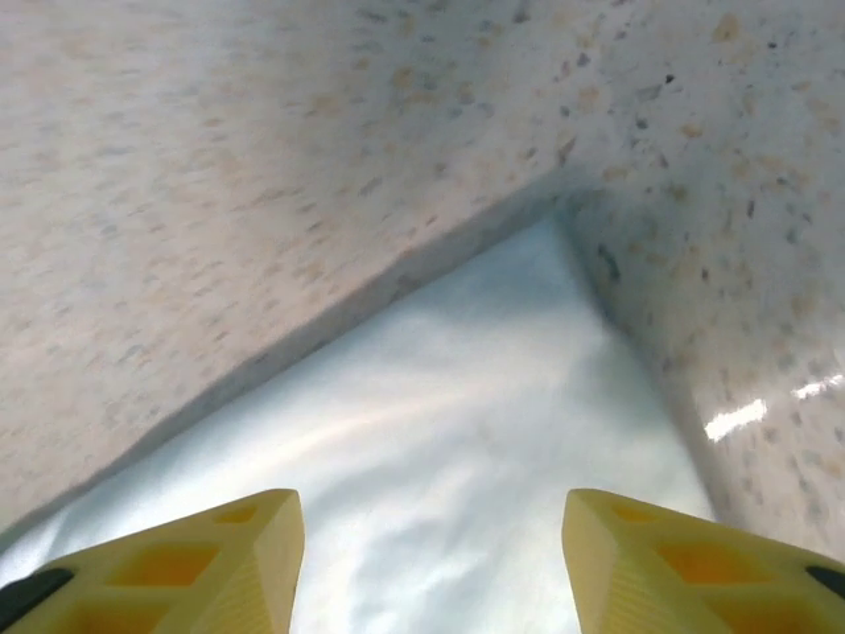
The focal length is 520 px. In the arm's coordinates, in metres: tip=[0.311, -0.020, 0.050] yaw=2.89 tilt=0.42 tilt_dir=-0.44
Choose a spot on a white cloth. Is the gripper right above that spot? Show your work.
White cloth: at (432, 439)
Spot straight below the gripper: (498, 404)
Gap right in the image ≈ -0.019 m
Gap up in the image ≈ -0.015 m
Image right, in the arm's axes = (cos(yaw), sin(yaw)) = (cos(2.89), sin(2.89)) = (-0.969, 0.249)
Image up, in the arm's axes = (-sin(yaw), cos(yaw)) = (-0.249, -0.969)
Move = gap right * image right + gap up * image up = -0.019 * (-0.969, 0.249) + (-0.015) * (-0.249, -0.969) = (0.022, 0.010) m
New position = tip + move = (0.311, -0.020) + (0.022, 0.010) = (0.333, -0.010) m
Length of the move = sqrt(0.022^2 + 0.010^2) = 0.024 m
Lined up (within 0.02 m)? 0.024 >= 0.02, so no
